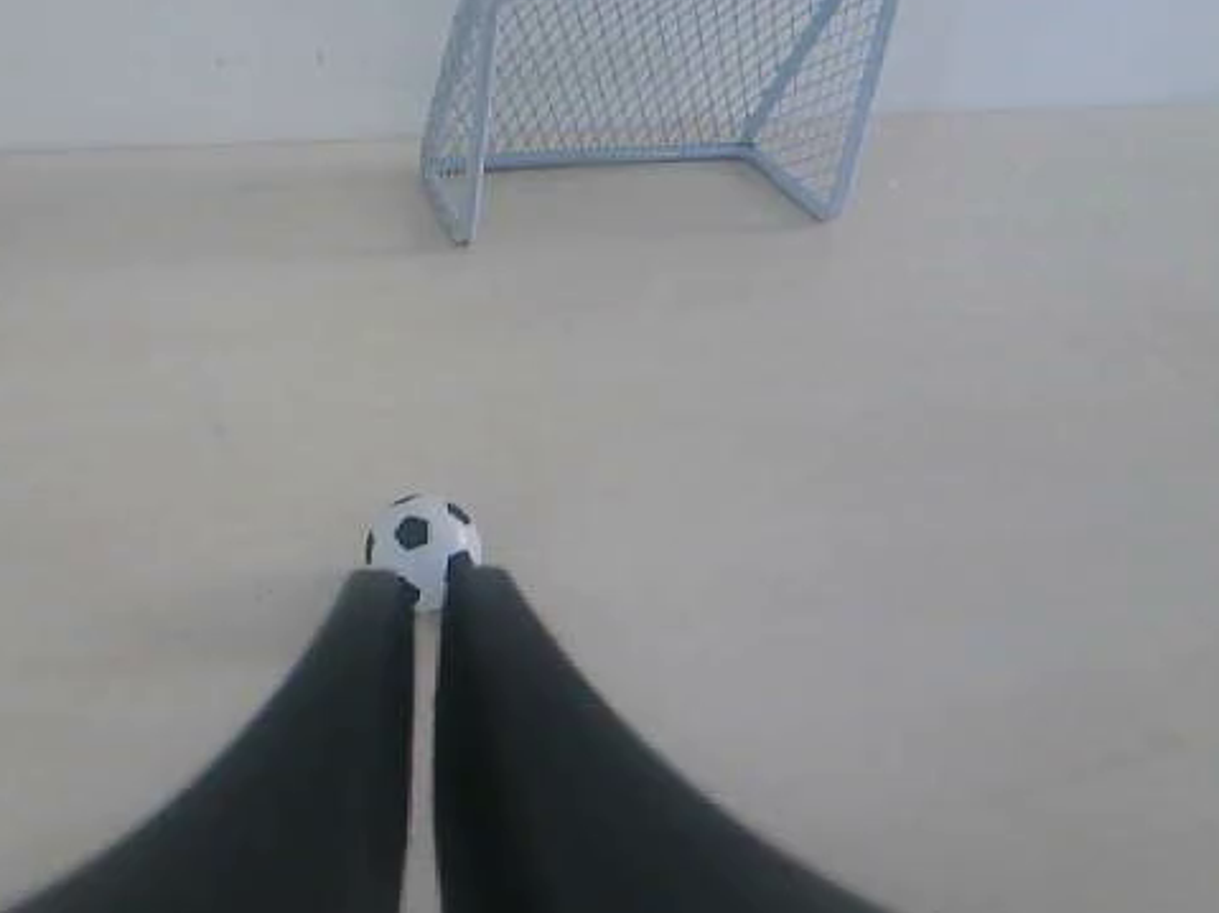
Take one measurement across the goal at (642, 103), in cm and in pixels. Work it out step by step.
Real size: about 21.5 cm
Opposite edges: (427, 107), (873, 100)
Apparent size = sqrt((873 - 427)^2 + (107 - 100)^2) = 446 px
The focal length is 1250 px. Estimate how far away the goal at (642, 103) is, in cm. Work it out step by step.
Depth = focal length * real size / apparent size = 1250 * 21.5 / 446 = 60.3 cm
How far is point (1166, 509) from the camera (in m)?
0.440
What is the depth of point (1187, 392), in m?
0.505
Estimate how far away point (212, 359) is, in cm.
49.3
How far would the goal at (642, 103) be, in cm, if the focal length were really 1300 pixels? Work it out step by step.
Depth = focal length * real size / apparent size = 1300 * 21.5 / 446 = 62.7 cm
